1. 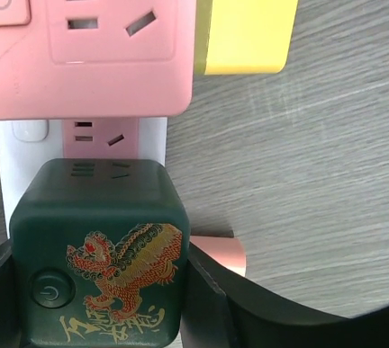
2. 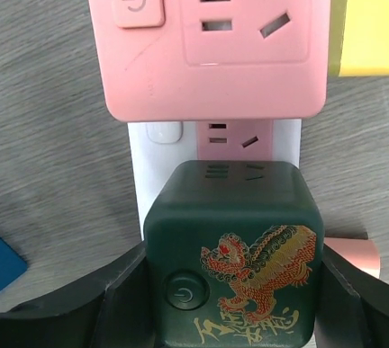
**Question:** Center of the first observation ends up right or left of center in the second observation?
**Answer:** right

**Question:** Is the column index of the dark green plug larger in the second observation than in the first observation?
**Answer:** yes

